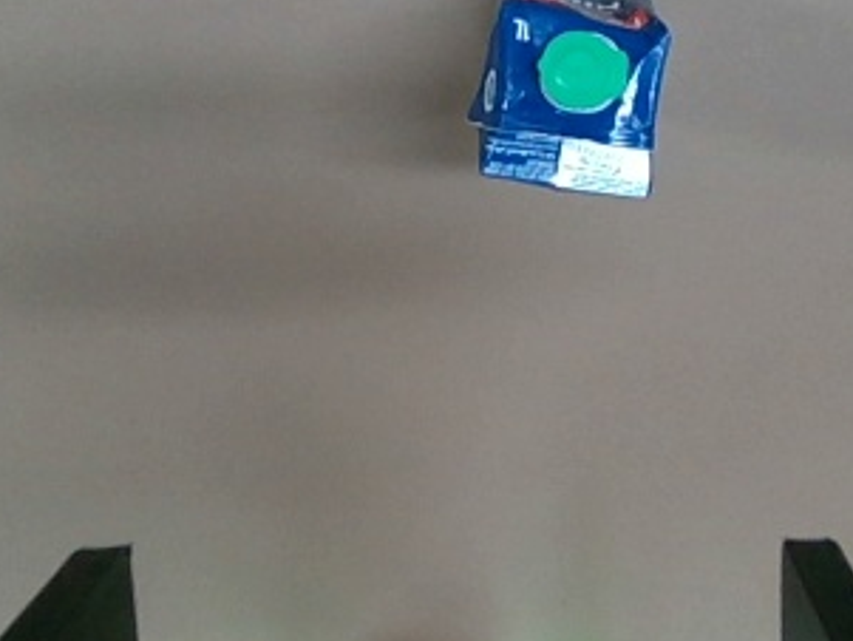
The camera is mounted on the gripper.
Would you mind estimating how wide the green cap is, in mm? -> roughly 36 mm
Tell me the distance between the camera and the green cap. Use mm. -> roughly 435 mm
